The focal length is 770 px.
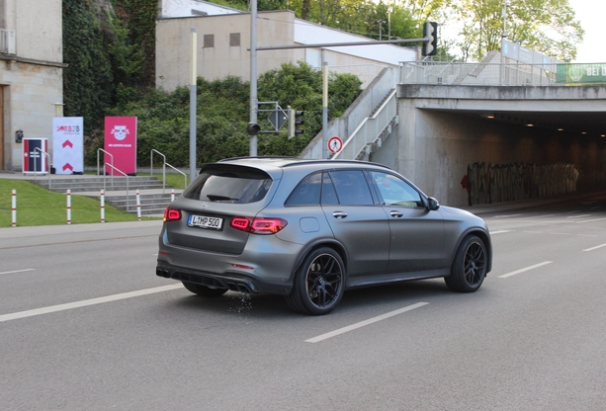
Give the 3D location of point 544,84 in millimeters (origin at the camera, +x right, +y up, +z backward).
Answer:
(11057, 5551, -35330)

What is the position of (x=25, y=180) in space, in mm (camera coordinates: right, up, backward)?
(-9446, 857, -26238)

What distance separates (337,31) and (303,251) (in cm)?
3608

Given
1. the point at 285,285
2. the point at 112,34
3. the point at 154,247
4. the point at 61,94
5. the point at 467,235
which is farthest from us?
the point at 112,34

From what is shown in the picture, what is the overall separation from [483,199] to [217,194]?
3684 centimetres

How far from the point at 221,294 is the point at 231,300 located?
35 centimetres

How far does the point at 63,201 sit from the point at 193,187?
16226 mm

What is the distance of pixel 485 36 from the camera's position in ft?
249

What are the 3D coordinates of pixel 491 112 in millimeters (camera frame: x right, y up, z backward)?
(9321, 4611, -38051)

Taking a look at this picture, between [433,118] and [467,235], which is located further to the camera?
[433,118]

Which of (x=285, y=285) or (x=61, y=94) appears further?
(x=61, y=94)

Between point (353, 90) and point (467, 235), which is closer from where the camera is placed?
point (467, 235)

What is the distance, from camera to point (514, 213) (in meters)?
35.7

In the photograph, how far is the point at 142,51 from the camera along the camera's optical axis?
44154 millimetres

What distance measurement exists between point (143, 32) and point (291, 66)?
10225 mm

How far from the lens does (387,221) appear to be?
9.23 m

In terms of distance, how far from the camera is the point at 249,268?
7.99m

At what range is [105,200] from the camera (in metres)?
25.0

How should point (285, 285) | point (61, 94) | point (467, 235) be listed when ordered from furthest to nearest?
1. point (61, 94)
2. point (467, 235)
3. point (285, 285)

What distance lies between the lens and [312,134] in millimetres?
36597

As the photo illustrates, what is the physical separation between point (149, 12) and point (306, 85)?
37.3 feet

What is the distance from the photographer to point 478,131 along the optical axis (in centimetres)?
4299

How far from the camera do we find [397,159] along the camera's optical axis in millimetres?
37713
